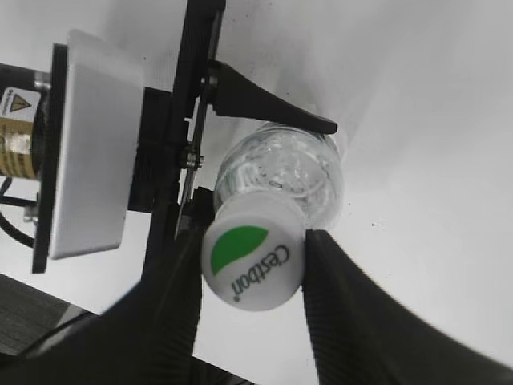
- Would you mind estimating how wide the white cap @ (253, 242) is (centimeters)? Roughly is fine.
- about 3 cm
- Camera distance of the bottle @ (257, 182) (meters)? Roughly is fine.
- about 0.16 m
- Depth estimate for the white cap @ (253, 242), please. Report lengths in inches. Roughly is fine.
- about 4 in
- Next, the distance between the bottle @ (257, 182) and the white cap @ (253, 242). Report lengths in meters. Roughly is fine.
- about 0.06 m
